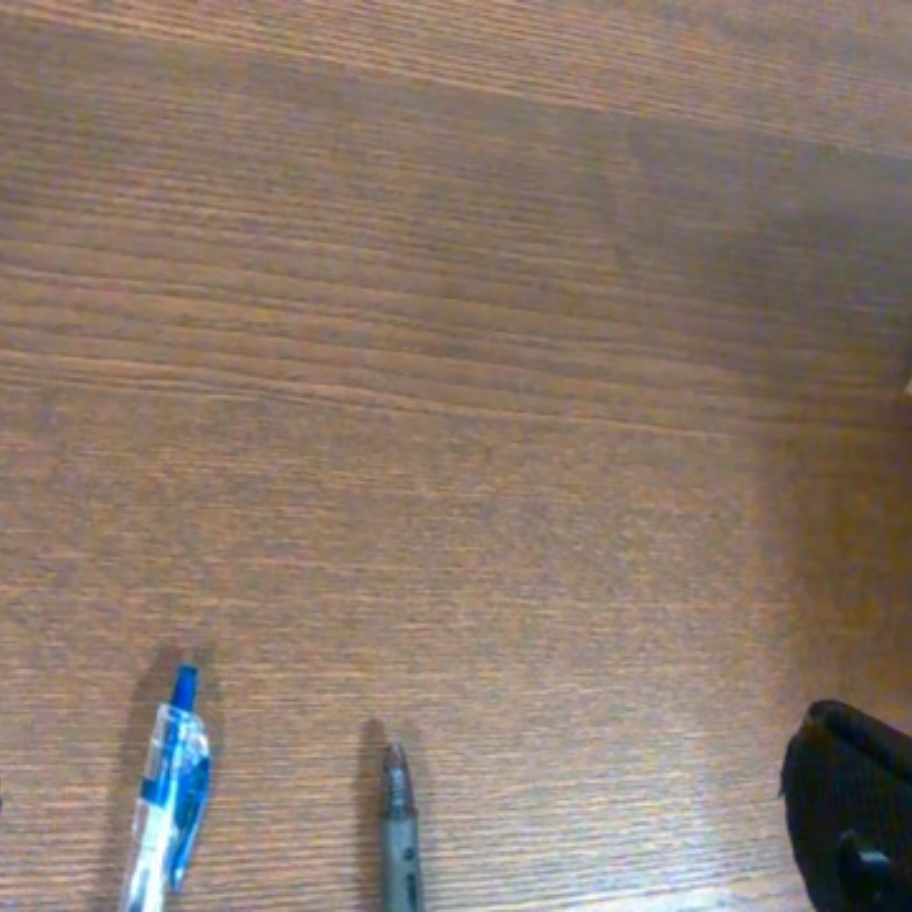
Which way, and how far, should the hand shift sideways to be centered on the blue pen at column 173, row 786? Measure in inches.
2.2 inches left
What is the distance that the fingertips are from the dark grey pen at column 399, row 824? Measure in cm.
13.7 centimetres
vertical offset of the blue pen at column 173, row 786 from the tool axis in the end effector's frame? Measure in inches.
3.6 inches down
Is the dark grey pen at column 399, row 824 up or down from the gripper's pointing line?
down
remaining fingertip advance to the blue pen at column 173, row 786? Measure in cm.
7.6 centimetres
